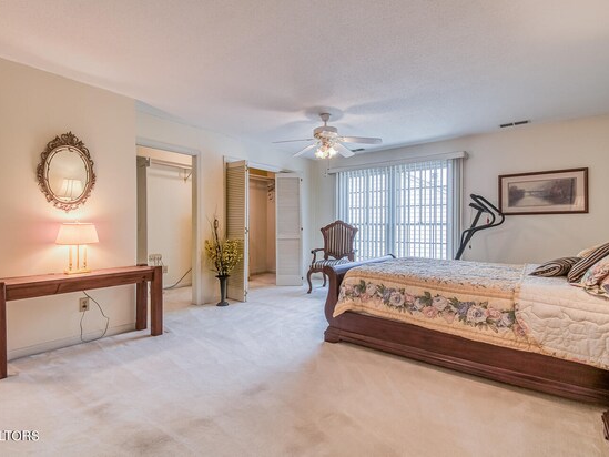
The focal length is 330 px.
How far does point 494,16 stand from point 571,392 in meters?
2.41

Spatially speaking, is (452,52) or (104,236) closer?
(452,52)

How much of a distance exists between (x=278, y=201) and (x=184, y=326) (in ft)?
9.59

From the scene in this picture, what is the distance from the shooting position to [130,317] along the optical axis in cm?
351

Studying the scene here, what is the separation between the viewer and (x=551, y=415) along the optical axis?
80.2 inches

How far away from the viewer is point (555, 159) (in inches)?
171

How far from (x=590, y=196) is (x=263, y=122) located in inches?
161

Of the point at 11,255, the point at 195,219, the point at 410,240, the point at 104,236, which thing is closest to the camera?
the point at 11,255

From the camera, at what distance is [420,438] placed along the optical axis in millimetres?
1791

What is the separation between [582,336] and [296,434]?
183 cm

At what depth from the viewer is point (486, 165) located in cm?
483

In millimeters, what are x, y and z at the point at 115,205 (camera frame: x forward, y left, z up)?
(3374, 1939, 233)

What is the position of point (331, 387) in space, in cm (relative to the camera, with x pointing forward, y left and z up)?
(232, -18, -110)

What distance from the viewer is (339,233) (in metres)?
5.84

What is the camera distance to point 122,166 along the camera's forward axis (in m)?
3.43

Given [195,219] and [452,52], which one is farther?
[195,219]

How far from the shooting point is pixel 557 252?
4.39 meters

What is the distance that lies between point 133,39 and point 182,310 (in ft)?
10.3

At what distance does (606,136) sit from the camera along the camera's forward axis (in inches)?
159

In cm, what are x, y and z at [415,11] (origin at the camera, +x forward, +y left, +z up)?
(204, -67, 131)

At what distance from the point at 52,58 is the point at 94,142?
2.61ft

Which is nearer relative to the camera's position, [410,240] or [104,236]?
[104,236]

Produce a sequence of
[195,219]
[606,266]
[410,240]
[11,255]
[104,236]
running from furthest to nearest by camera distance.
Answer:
[410,240]
[195,219]
[104,236]
[11,255]
[606,266]
